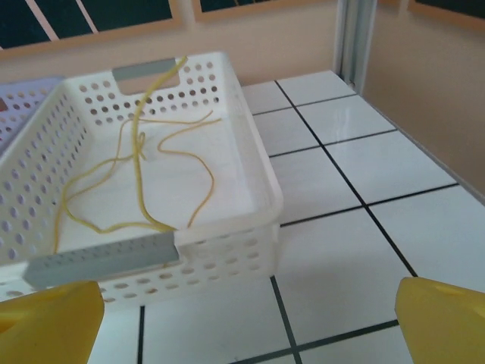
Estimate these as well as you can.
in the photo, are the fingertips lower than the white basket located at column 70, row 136 Yes.
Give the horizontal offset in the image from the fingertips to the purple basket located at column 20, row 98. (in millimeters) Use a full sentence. Taken left-right from the claw, the purple basket located at column 20, row 98 is located 296 millimeters left.
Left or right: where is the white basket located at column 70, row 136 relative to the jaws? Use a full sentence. The lateral correction needed for the white basket located at column 70, row 136 is to the left.
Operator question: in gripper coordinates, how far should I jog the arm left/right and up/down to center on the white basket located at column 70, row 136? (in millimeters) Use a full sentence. The in-plane displacement from the gripper axis to the white basket located at column 70, row 136 amounts to 206 millimeters left and 32 millimeters down.
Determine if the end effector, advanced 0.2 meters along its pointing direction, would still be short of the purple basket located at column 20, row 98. yes
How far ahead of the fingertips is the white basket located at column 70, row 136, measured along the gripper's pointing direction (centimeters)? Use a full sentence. The forward offset of the white basket located at column 70, row 136 from the gripper's fingertips along the gripper's pointing direction is 27 centimeters.
